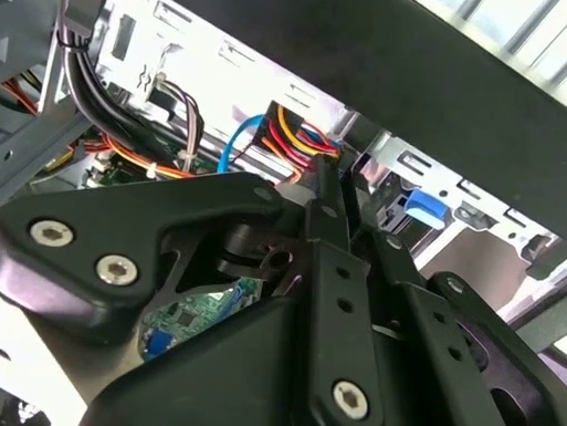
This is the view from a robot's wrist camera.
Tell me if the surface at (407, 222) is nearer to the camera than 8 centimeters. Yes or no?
No.

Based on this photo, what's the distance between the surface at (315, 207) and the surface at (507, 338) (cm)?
5.8 centimeters.

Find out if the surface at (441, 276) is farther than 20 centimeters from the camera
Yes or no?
No.

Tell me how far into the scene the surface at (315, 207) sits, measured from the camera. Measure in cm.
12.0 centimeters.

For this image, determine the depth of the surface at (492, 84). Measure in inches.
5.0 inches.

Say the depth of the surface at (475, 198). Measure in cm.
15.4 centimeters.

